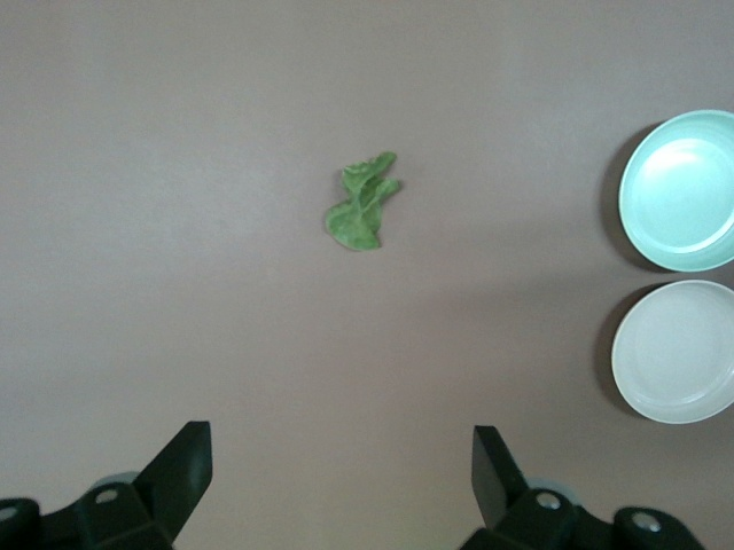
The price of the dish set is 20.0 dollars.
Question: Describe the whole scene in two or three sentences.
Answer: A piece of leafy green, like lettuce, lies on a plain beige-grey surface. At the right edge are two round dishes, a pale turquoise one above a white one, both partly cut off. Two black gripper fingers reach in from the bottom of the view.

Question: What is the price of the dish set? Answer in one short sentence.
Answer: The dish set costs 20.0 dollars.

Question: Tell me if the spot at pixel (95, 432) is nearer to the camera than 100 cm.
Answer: Yep.

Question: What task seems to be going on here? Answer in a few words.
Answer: Picking up a leafy green piece

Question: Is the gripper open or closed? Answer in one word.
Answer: Open

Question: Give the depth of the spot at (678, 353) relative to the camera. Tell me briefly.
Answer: Its depth is about 60.2 cm.

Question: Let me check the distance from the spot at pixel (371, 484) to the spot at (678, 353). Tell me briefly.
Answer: Estimated: 46.2 cm.

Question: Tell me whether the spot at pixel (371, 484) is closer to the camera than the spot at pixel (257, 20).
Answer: Nope.

